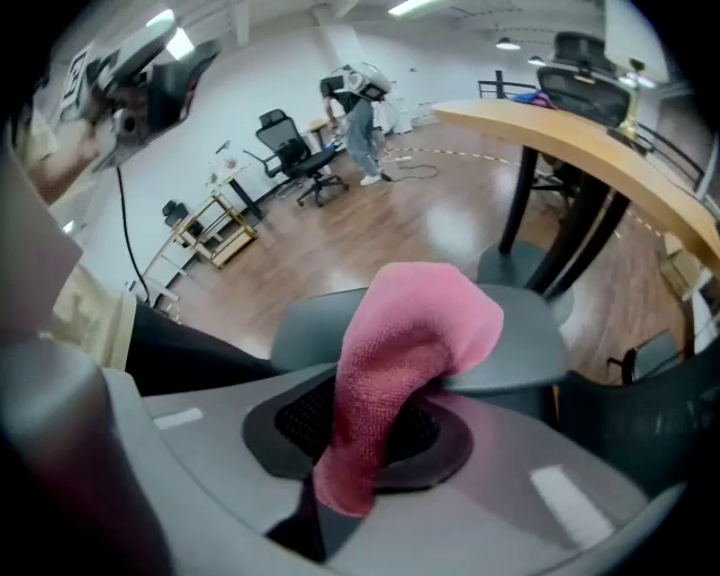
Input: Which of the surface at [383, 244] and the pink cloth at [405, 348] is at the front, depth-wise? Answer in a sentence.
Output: The pink cloth at [405, 348] sits closer.
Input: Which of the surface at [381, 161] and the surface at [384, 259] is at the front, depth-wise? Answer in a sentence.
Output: The surface at [384, 259] sits closer.
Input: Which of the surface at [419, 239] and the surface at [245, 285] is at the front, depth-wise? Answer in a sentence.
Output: The surface at [419, 239] sits closer.
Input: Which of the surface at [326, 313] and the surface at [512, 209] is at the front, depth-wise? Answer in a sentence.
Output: The surface at [326, 313] sits closer.
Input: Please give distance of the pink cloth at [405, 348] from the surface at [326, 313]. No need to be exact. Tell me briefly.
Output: Roughly 9 centimeters in a straight line.
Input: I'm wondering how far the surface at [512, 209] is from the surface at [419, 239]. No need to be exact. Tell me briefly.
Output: Around 56 centimeters, point to point.
